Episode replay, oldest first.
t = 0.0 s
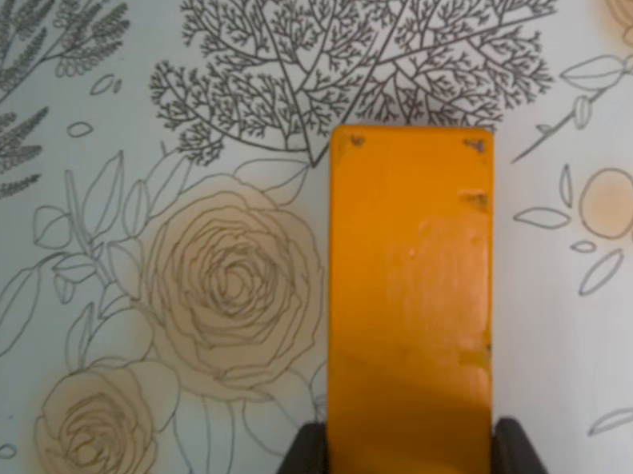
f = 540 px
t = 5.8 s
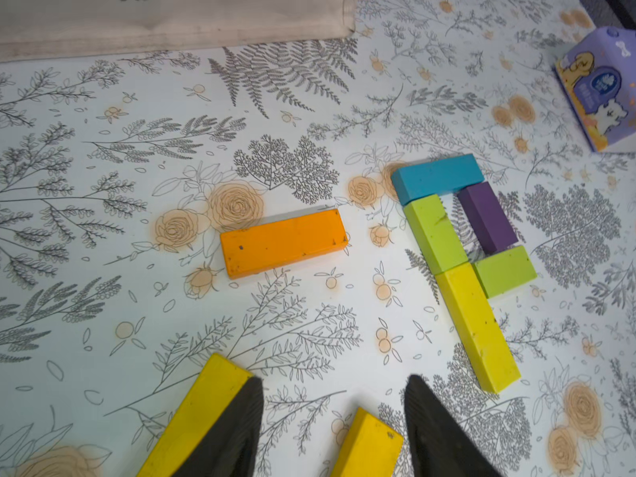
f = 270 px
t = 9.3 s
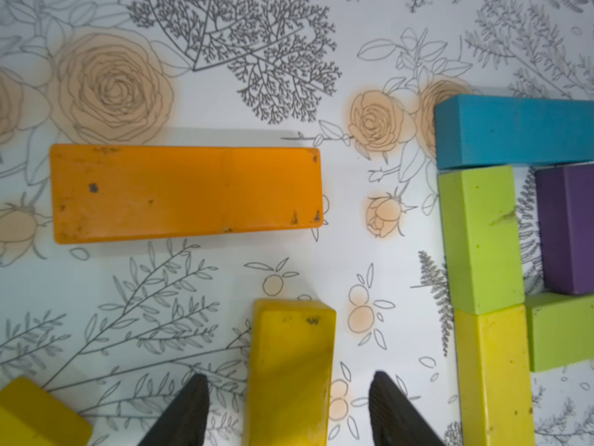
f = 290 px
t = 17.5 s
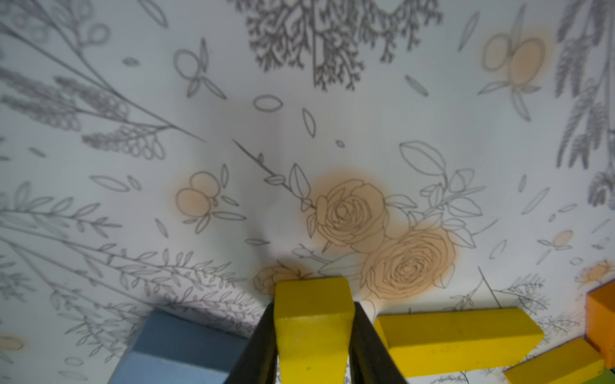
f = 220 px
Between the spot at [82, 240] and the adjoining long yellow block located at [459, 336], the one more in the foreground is the spot at [82, 240].
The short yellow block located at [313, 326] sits 3 inches from the camera.
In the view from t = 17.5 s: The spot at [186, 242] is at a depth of 3 inches.
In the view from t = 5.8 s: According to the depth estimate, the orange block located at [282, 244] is 7 inches from the camera.
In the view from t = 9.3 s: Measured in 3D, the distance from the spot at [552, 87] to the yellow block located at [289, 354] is 8 inches.
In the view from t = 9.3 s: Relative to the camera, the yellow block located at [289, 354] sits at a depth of 4 inches.
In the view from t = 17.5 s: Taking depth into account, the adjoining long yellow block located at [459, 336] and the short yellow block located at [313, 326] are 3 inches apart.
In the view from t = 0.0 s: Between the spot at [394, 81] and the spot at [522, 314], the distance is 2 inches.
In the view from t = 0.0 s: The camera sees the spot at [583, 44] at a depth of 4 inches.
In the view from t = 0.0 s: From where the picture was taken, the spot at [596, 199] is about 4 inches away.
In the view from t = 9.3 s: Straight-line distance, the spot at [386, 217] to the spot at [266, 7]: 4 inches.
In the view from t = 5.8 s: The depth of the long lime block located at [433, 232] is 9 inches.
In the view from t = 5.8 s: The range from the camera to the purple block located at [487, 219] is 9 inches.
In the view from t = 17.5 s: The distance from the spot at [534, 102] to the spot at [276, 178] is 3 inches.
